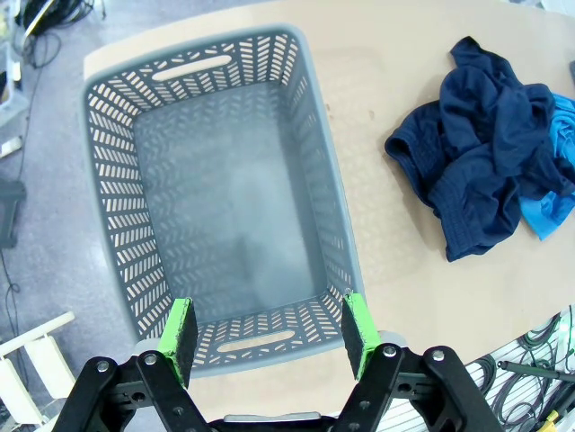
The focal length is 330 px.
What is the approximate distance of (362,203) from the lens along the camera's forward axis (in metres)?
0.41

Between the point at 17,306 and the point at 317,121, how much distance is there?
178.3cm

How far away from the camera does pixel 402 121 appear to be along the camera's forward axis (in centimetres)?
40.1

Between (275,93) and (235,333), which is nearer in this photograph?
(235,333)

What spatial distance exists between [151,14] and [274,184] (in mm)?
1302

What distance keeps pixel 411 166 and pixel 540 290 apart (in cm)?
35.9

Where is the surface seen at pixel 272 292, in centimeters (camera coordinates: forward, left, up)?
(40.0, 1.8, -9.5)

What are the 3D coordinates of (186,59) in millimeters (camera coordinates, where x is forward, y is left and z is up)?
(277, 97, 150)

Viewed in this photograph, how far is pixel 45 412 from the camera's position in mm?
1126

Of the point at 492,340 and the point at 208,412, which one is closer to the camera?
the point at 208,412

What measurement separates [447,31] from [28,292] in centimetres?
185.3

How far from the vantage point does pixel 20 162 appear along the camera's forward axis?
117.4cm

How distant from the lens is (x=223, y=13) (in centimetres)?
37.5

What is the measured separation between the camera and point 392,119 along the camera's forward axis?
400 mm

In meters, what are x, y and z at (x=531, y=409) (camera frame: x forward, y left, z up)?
(0.622, -0.708, -0.557)

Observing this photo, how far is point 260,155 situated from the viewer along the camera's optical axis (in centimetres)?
38.7

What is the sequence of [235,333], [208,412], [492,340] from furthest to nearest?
[492,340], [208,412], [235,333]

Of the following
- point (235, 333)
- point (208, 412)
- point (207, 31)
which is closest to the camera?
point (235, 333)

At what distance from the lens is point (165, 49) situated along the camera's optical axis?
0.26 meters

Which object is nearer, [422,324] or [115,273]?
[115,273]

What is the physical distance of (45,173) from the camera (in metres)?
1.19

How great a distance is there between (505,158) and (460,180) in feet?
0.24

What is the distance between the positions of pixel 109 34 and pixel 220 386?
58.72 inches
